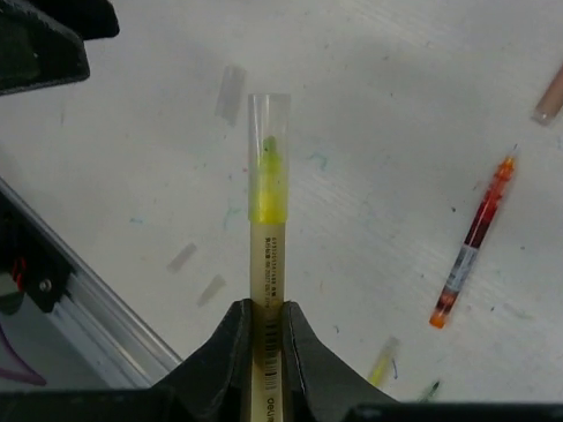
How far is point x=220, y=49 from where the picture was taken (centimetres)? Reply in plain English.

Seen from the camera, point x=220, y=49 lies at a depth of 36.1 cm.

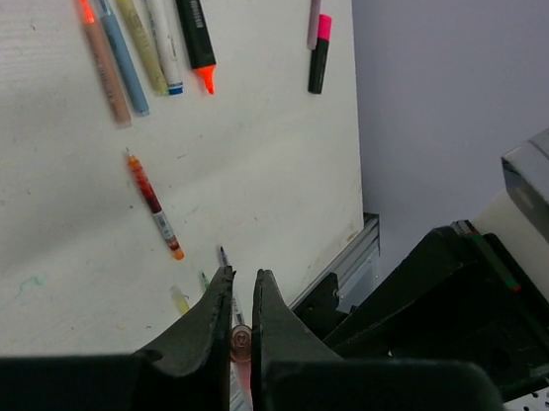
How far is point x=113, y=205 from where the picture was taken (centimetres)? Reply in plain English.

Seen from the camera, point x=113, y=205 lies at a depth of 32.6 cm.

